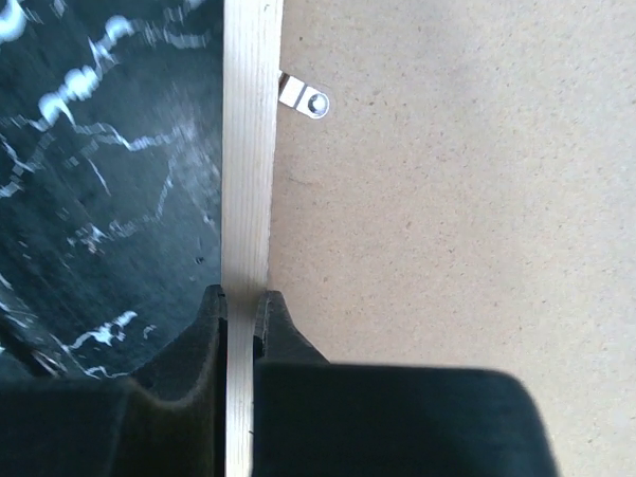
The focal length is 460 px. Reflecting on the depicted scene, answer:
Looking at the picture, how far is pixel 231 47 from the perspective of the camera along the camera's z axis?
0.124 m

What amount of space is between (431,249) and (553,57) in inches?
3.23

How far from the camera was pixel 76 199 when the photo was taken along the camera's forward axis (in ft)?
0.625

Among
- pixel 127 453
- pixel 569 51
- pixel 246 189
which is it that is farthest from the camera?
pixel 569 51

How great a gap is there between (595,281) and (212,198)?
0.165 meters

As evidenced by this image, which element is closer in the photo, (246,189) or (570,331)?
(246,189)

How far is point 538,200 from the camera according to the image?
188mm

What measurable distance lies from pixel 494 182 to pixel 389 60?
0.062 meters

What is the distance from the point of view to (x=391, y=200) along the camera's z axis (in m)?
0.190

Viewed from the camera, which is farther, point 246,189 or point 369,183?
point 369,183

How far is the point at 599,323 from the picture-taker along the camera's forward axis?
0.691ft

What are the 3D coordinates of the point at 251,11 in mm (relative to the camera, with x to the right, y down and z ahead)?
(-18, -62, 125)

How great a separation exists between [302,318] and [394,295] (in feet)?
0.138

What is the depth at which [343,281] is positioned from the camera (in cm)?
20.2

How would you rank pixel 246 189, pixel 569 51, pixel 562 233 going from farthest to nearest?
pixel 562 233 > pixel 569 51 > pixel 246 189

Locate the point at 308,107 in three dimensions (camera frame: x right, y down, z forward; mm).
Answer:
(-4, -49, 173)

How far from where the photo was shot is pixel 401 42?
168mm

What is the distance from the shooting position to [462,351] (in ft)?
0.712

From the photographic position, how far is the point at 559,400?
0.227 meters

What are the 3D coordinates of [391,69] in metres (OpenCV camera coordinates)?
(0.026, -0.062, 0.171)

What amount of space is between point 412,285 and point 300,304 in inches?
1.95

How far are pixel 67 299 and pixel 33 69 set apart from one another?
4.10 inches
